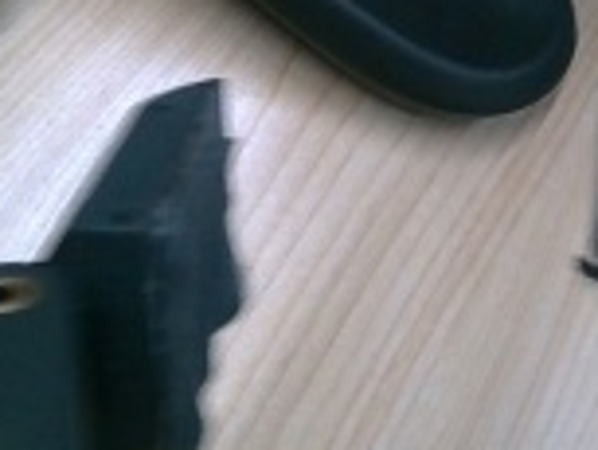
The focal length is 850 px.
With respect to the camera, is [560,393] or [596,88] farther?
[596,88]

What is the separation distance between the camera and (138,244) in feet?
0.250

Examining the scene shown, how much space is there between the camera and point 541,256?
0.767 ft

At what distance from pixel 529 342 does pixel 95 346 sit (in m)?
0.165

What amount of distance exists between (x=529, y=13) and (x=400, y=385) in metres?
0.114

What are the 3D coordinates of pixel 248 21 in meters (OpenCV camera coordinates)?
(-0.014, -0.059, 0.241)

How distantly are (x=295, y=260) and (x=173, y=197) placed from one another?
0.441 ft

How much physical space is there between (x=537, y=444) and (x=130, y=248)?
162mm

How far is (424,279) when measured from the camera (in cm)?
22.2

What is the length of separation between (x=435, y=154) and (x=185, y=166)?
160 millimetres

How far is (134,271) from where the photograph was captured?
0.077 metres

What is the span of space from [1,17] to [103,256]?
0.168 metres

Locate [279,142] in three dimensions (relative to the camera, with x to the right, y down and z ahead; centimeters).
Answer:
(-0.5, -2.2, 22.8)

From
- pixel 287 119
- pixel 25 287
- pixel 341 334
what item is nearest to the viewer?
pixel 25 287

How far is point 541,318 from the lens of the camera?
0.226 m

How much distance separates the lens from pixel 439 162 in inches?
9.34

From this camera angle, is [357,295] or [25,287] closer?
[25,287]

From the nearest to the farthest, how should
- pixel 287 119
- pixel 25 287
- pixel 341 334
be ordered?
pixel 25 287 < pixel 341 334 < pixel 287 119

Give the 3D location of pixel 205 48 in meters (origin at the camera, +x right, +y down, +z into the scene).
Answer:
(-0.026, -0.049, 0.234)

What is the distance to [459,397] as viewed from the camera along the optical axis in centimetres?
21.1

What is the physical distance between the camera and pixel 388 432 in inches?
8.02

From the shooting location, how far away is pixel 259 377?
0.202 meters

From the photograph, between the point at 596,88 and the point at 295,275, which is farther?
the point at 596,88
